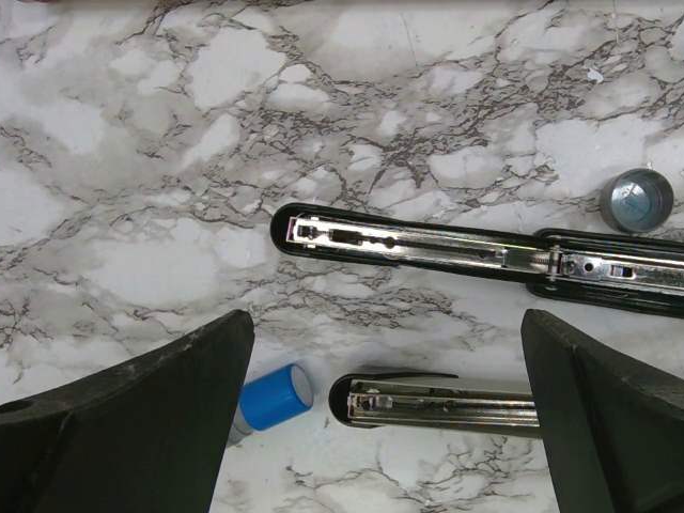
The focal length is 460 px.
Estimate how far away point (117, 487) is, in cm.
7.8
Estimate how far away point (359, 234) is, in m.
0.232
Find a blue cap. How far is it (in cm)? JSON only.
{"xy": [276, 395], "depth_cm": 24.0}
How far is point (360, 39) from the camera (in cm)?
25.6
